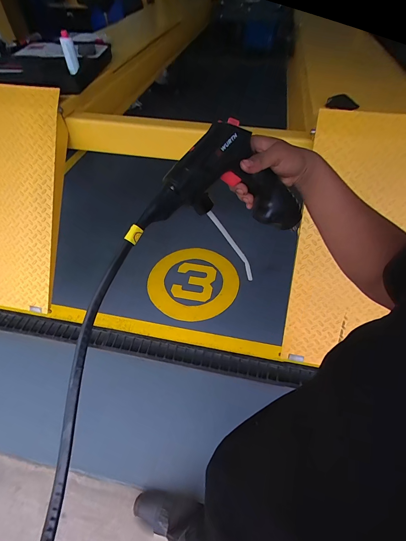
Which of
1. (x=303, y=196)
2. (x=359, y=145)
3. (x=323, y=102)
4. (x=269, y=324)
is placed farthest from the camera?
(x=269, y=324)

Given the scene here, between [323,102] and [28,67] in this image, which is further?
[28,67]

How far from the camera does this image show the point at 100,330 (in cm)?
160.6

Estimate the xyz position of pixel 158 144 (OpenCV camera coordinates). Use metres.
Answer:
(-0.186, -0.524, 1.140)

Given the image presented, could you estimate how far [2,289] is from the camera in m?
1.263

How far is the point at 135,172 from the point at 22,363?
53.65 inches

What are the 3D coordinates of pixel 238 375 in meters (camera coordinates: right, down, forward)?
(0.183, 0.552, 1.429)

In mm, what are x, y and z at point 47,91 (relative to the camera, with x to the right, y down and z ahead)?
(-600, -692, 1058)

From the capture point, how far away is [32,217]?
3.843 feet

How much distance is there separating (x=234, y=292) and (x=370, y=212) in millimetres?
1380

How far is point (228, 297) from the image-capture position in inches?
70.43

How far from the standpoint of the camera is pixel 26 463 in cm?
117.1

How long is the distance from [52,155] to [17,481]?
4.437 feet

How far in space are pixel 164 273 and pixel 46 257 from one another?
81.9 cm

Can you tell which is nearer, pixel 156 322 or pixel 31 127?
pixel 31 127

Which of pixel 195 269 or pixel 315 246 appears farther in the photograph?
pixel 195 269

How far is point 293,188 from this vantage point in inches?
17.89

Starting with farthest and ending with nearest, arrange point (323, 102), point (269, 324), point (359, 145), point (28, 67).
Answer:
point (269, 324) → point (28, 67) → point (323, 102) → point (359, 145)

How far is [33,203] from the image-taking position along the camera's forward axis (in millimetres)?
1159

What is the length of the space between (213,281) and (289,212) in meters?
1.376

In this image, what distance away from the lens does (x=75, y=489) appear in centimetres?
110.4

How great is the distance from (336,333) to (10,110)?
157.4cm

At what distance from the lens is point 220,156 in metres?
0.367
